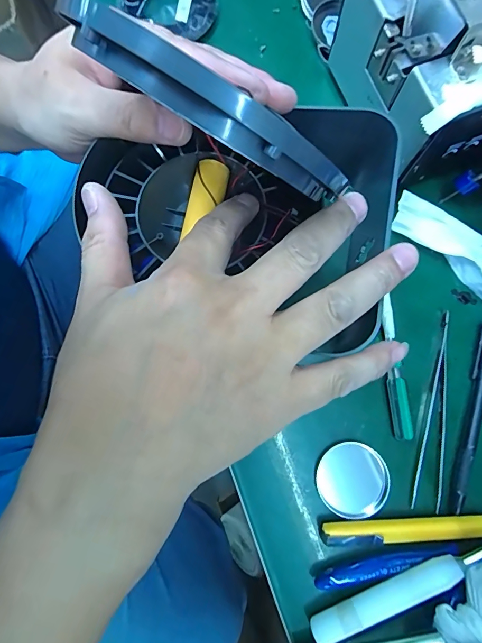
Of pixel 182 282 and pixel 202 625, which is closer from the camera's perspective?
pixel 182 282

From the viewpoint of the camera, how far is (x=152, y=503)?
14.9 cm

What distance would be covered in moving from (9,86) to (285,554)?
0.35 meters

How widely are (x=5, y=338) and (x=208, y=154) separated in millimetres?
246

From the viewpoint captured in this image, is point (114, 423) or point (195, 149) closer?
point (114, 423)

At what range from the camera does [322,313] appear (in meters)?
0.16

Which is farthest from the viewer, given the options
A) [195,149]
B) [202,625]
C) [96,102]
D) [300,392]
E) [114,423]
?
[202,625]

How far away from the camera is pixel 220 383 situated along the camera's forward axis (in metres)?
0.15

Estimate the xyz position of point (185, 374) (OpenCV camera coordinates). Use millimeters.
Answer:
(-23, 22, 151)

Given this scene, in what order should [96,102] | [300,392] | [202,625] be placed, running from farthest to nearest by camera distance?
[202,625]
[96,102]
[300,392]

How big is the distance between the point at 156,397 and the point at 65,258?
1.047 feet

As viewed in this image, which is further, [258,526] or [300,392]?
[258,526]

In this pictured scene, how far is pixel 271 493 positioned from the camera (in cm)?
25.1

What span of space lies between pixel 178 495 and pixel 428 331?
21.6 centimetres

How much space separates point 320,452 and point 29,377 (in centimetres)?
28.1

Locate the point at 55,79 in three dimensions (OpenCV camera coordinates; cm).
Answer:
(-10.4, -13.5, 20.4)

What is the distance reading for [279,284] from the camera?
16.6 cm

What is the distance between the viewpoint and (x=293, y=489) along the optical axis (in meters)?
0.25

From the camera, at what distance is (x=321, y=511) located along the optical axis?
9.66 inches

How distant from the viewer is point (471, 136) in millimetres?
238

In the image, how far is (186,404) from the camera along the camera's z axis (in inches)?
5.91

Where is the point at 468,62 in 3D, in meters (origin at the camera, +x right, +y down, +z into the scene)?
(0.131, -0.149, 0.211)

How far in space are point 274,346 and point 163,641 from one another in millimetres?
366
